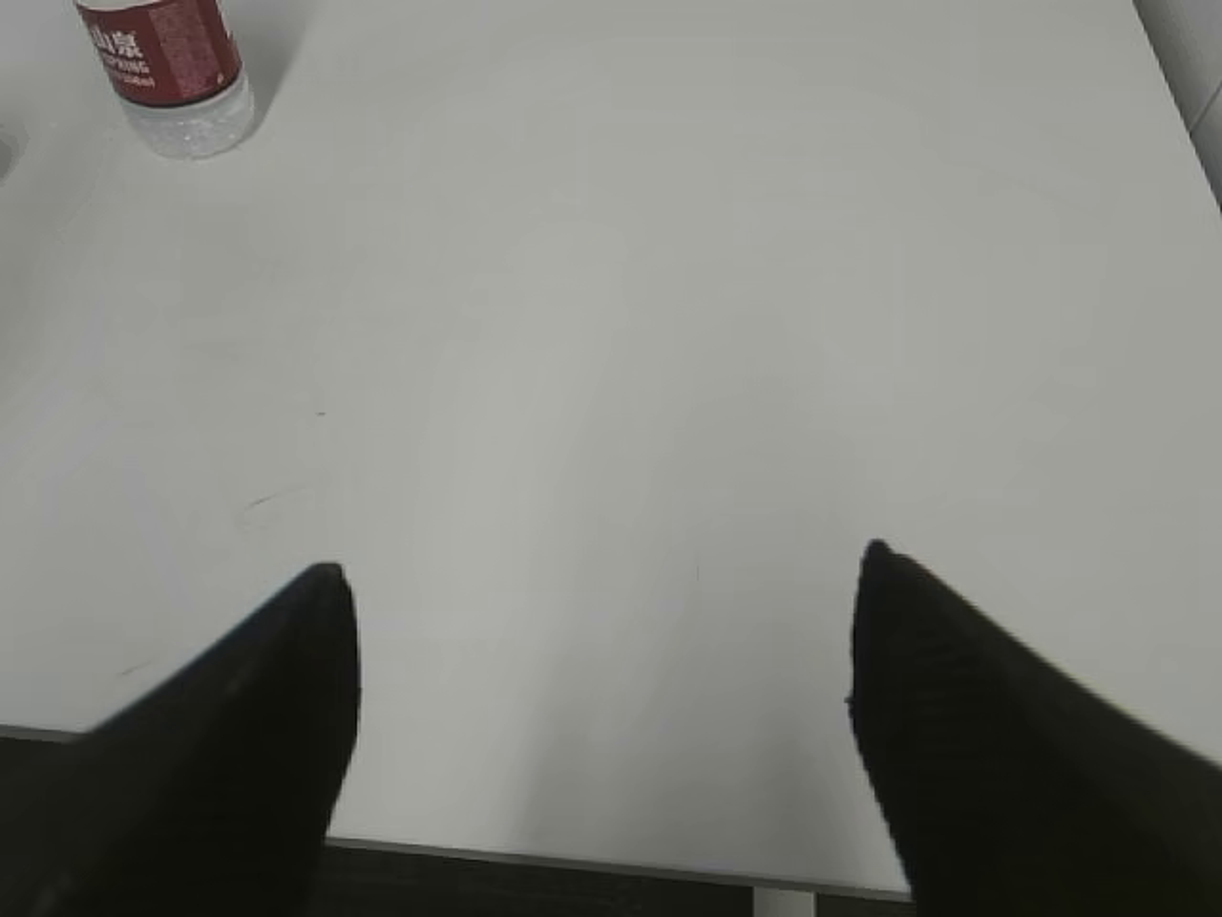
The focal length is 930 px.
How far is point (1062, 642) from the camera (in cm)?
33.9
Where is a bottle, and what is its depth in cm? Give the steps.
Pixel: (167, 52)
Edge pixels: (117, 90), (231, 38)
Size in the image = sqrt((231 - 117)^2 + (90 - 38)^2) = 125 px
True size ≈ 5.8 cm
Distance from the camera = focal length * true size / size in the image = 930 * 5.8 / 125 = 43.2 cm
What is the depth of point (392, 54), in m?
0.535
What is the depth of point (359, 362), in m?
0.402
